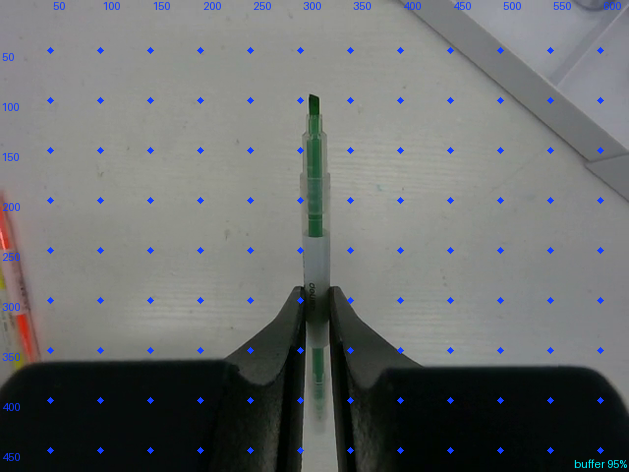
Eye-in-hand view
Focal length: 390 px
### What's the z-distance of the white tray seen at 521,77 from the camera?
9.2 in.

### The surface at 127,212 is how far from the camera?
10.8 in.

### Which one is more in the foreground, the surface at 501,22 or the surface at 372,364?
The surface at 372,364.

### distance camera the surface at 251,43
10.5 in.

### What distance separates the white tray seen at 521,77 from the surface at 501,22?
1.9 in.

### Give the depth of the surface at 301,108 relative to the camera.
10.5 in.

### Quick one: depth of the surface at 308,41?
10.4 in.

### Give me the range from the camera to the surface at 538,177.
10.4 in.

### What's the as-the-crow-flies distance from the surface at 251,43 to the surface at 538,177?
8.6 in.

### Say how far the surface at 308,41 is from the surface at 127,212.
6.9 in.

